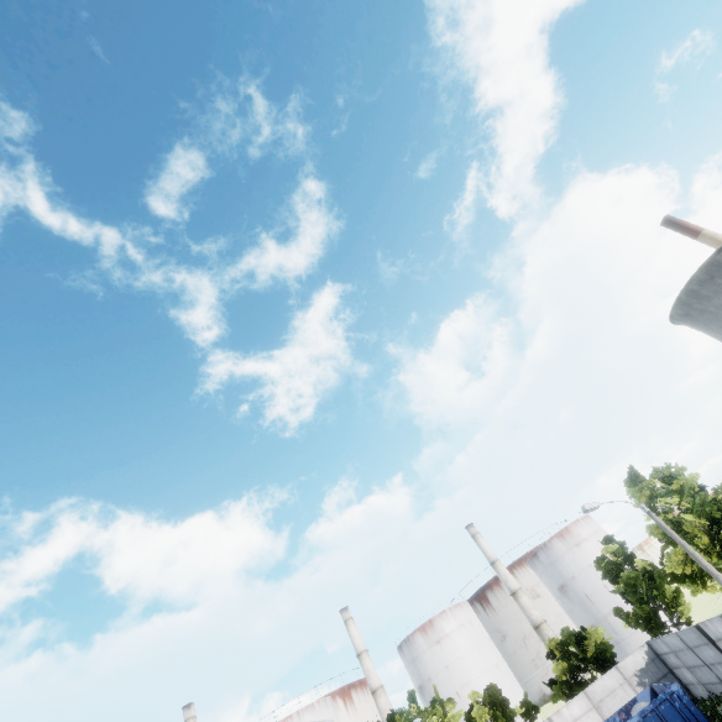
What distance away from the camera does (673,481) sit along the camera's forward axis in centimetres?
2171

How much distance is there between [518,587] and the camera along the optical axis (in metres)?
56.3

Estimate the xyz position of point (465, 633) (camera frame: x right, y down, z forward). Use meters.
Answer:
(14.91, 39.08, 54.23)

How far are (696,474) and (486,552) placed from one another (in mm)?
45141

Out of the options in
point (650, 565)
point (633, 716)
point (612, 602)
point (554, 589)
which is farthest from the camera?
point (554, 589)

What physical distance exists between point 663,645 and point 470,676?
3423 centimetres

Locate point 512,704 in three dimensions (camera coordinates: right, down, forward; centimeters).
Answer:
(1953, 4441, 4853)

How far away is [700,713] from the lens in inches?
771

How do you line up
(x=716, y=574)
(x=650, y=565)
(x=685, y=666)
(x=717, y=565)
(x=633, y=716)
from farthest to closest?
(x=650, y=565), (x=685, y=666), (x=633, y=716), (x=717, y=565), (x=716, y=574)

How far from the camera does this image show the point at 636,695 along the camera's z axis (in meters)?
25.5

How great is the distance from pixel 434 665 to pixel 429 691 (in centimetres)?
330

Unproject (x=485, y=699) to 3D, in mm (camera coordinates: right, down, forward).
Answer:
(9292, 25374, 28198)

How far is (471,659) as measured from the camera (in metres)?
51.7

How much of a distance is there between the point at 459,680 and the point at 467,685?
1.17 m

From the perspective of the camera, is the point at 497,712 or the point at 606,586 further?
the point at 606,586

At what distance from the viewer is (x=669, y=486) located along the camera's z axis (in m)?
21.4

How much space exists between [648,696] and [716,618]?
8.70 metres

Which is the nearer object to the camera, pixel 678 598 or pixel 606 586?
pixel 678 598

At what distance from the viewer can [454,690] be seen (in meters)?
49.9

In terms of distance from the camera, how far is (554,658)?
3056 cm

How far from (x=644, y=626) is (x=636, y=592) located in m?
2.17

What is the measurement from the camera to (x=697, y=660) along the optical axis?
22.4 metres
